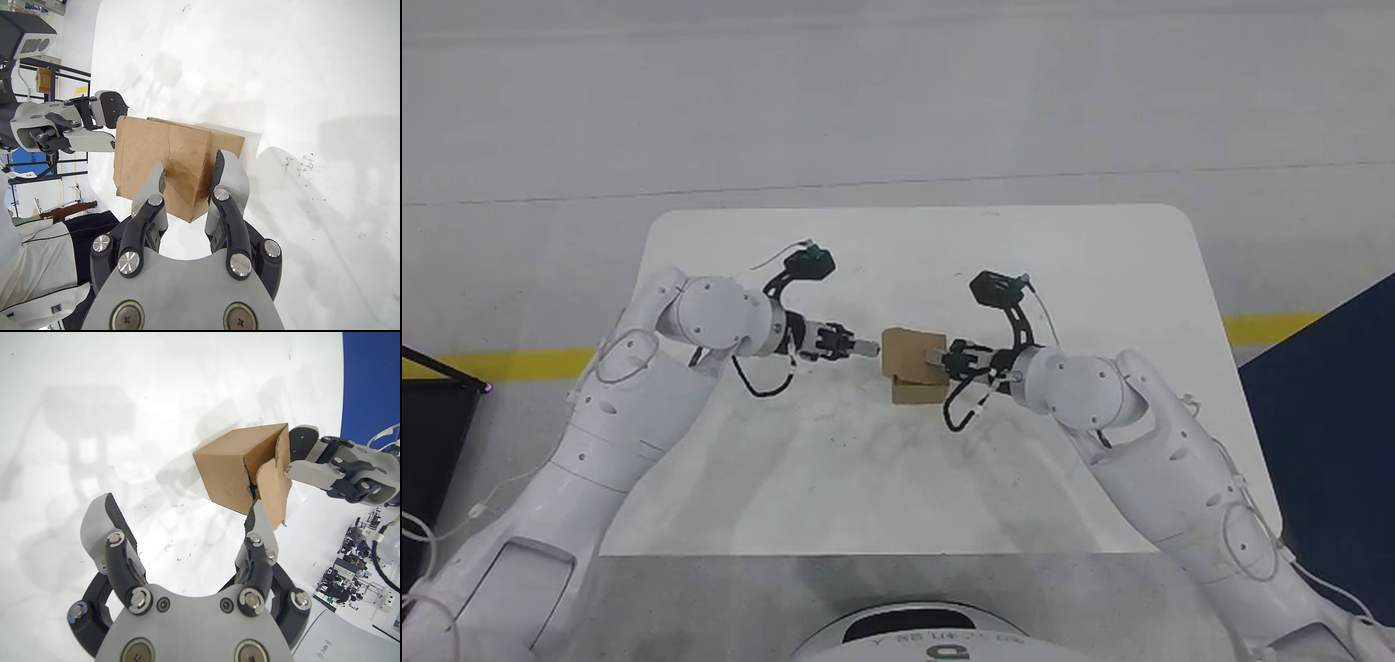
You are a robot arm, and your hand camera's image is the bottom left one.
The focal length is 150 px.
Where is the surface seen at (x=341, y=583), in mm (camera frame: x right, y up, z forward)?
(4658, -2639, 4378)

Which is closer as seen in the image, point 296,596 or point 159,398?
point 296,596

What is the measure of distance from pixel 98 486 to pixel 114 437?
51 millimetres

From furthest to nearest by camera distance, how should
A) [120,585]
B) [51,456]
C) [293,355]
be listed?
1. [293,355]
2. [51,456]
3. [120,585]

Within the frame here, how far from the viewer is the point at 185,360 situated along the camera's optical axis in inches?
6.15

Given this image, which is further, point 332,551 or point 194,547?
point 332,551

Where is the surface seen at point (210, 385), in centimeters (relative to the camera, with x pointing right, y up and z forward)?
(1.9, 14.3, 18.1)

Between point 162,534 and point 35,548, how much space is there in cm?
13.0

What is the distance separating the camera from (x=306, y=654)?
0.897 ft

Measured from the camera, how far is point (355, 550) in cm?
469.2

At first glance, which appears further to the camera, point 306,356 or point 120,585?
point 306,356

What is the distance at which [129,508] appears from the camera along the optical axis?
6.78 inches

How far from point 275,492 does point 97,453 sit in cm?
18.1

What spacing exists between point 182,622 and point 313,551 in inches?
182.54

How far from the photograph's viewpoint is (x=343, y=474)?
139 mm

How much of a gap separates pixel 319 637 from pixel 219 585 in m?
0.243

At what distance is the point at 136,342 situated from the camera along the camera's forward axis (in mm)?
129

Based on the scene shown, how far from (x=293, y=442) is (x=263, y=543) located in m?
0.154

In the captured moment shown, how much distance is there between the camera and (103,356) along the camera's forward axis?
0.119m

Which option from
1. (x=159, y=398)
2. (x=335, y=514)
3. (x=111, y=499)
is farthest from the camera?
(x=335, y=514)

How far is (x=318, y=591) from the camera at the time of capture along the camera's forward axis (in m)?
4.319

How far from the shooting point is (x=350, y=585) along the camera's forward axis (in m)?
4.263

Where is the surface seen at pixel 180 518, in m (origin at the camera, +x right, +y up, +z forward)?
(-0.021, -0.026, 0.216)
